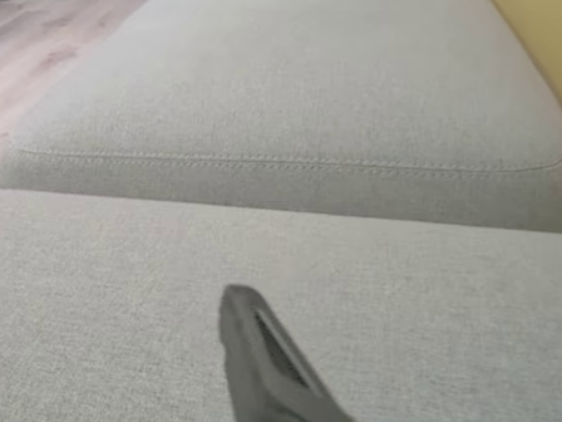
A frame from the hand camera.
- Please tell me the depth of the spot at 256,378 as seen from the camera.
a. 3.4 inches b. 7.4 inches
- a
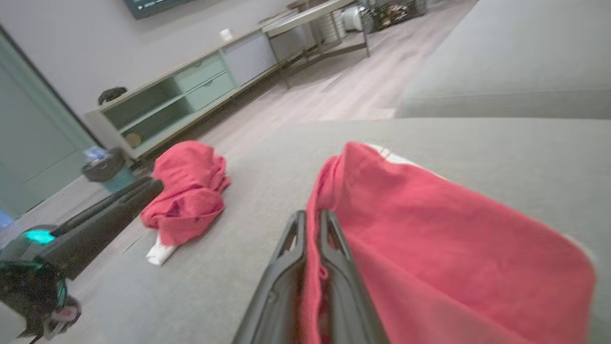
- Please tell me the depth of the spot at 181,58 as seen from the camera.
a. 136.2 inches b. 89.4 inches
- b
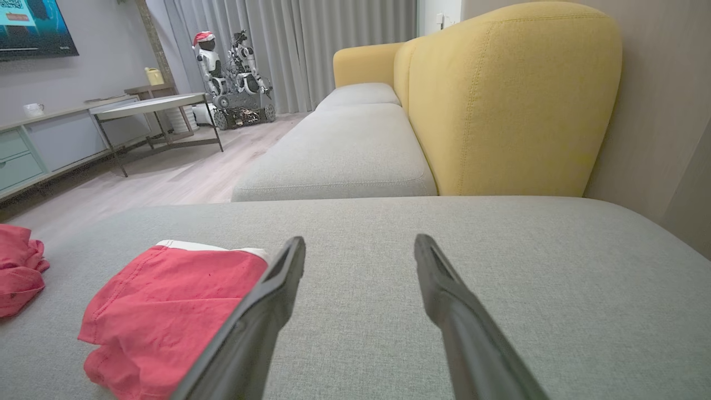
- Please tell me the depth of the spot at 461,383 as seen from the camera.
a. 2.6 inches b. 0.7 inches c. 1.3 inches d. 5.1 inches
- a
